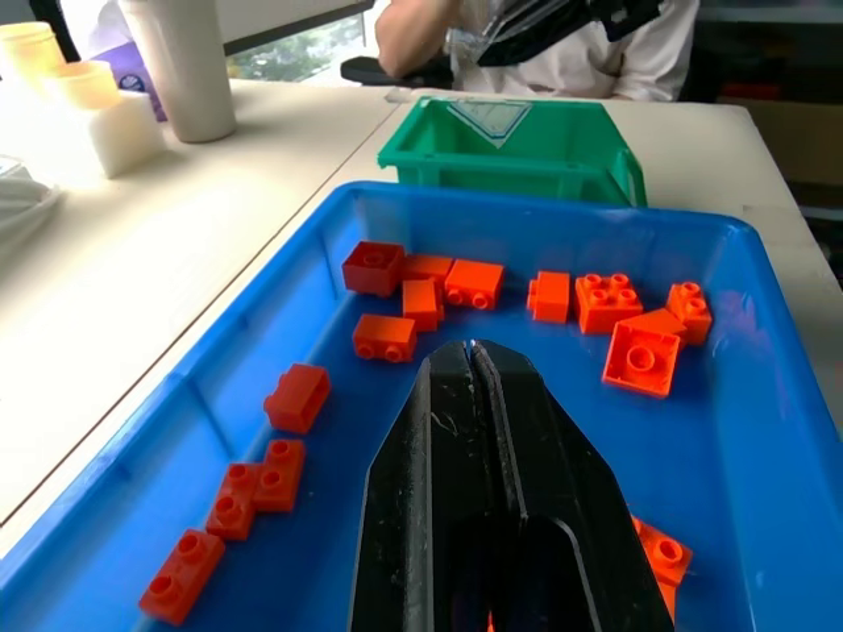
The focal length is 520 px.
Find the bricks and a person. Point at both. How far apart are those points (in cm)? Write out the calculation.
Bricks: pixel (383, 337), depth ≈ 27.0 cm
Person: pixel (560, 79), depth ≈ 84.1 cm
Difference across the image ≈ 47.5 cm
Depth difference = 84.1 - 27.0 = 57.1 cm
Distance = √(difference across the image² + depth difference²) = √(47.5² + 57.1²) = 74.3 cm
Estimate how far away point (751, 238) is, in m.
0.26
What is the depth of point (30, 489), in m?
0.23
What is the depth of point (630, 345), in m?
0.25
